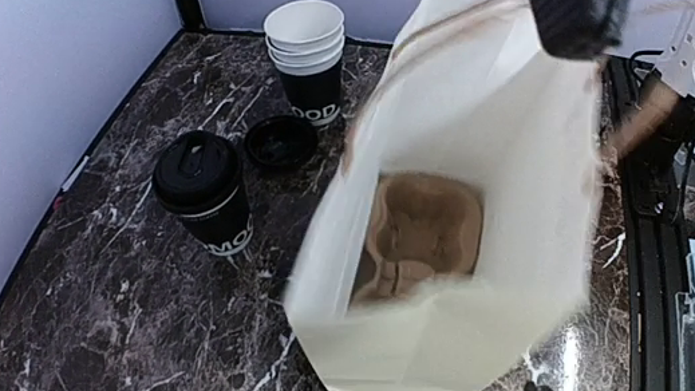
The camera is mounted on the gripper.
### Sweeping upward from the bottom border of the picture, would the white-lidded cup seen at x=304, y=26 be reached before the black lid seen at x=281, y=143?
no

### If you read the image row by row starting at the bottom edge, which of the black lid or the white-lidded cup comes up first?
the black lid

